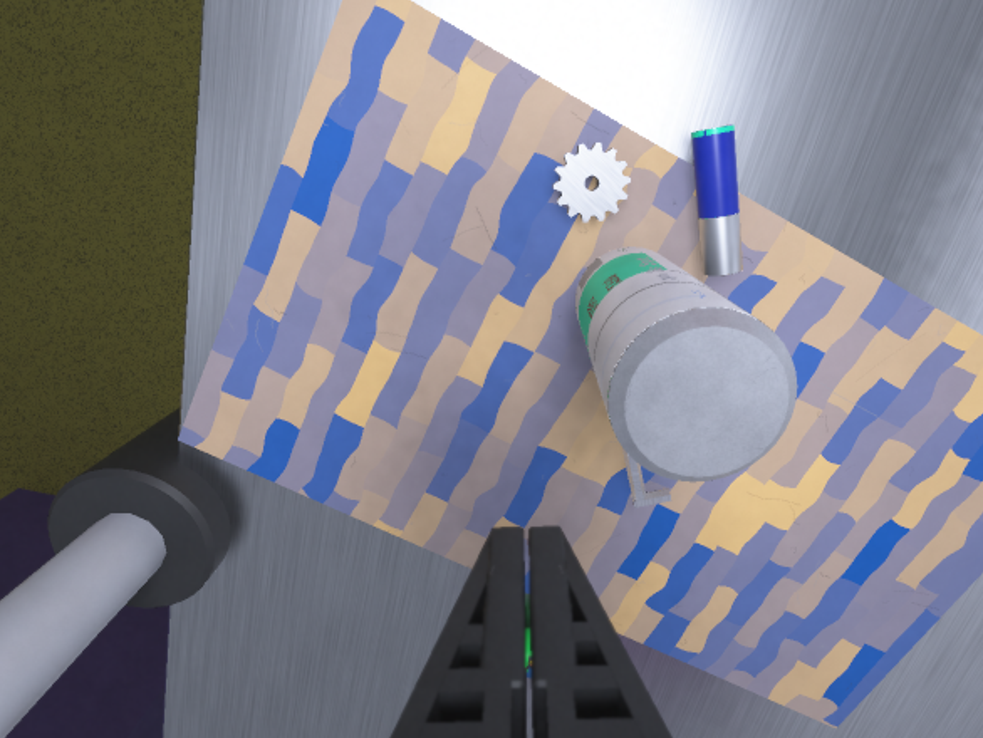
Query: How far are the gripper fingertips from the can @ (681,368)?
A) 7 centimeters
B) 11 centimeters
Result: A) 7 centimeters
Query: How far ahead along the tool axis is the battery @ (717,200) from the TCP?
A) 9 centimeters
B) 4 centimeters
C) 18 centimeters
Result: C) 18 centimeters
Query: How far apart are the jaw tips and the gear @ (604,185)?
A) 41 centimeters
B) 20 centimeters
C) 9 centimeters
Result: B) 20 centimeters
Query: what sideways move puts the gripper in line with the battery @ (717,200)?
A) 9 centimeters right
B) 9 centimeters left
Result: A) 9 centimeters right
Query: Lateral offset, tool tip to pixel (915,638)?
A) 24 centimeters right
B) 24 centimeters left
Result: A) 24 centimeters right
Query: Please say if the hex key @ (638,485) is on the left or right of the tool.
A) right
B) left
Result: A) right
Query: how far is pixel (915,638) in front of gripper along the direction its pointing
A) 18 centimeters
B) 10 centimeters
Result: A) 18 centimeters
Query: Measure how far the battery @ (717,200) sits above or below the gripper's centerline in the wrist view.
A) 5 centimeters up
B) 5 centimeters down
Result: A) 5 centimeters up
